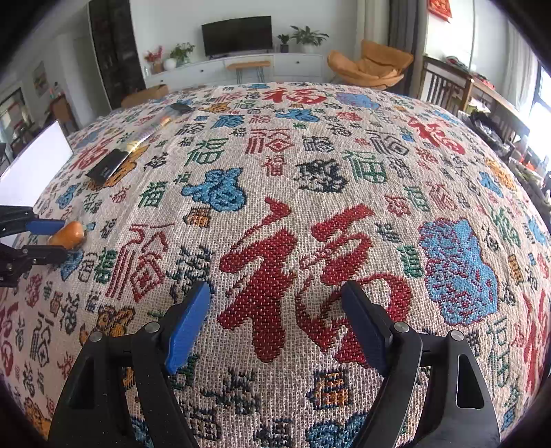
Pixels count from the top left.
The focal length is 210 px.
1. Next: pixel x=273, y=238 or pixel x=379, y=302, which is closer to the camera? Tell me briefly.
Pixel x=379, y=302 is closest.
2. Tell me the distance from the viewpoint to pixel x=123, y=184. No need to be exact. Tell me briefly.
Approximately 8 inches.
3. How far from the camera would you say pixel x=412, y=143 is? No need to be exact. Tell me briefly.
Close to 9 inches.
